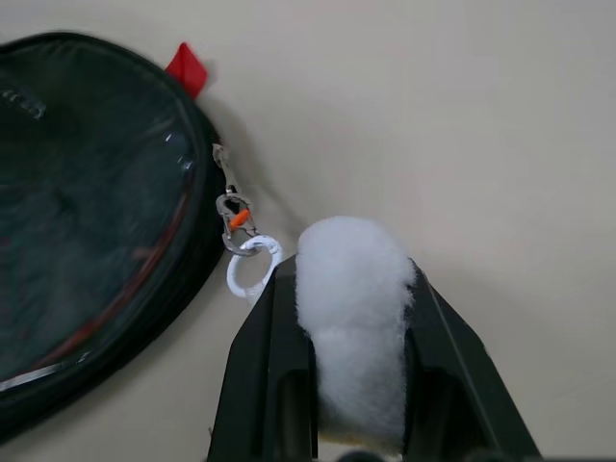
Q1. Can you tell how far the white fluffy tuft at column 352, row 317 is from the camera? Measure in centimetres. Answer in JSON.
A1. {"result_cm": 6.3}

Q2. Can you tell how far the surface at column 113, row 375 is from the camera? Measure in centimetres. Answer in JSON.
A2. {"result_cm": 14.8}

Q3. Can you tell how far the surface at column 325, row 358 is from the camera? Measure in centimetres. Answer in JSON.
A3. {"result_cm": 6.1}

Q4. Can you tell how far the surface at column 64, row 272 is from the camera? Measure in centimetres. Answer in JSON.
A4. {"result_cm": 15.1}

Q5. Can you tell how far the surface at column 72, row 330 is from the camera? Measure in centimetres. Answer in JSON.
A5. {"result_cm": 14.1}

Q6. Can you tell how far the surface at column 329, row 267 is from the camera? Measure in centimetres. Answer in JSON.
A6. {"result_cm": 6.8}

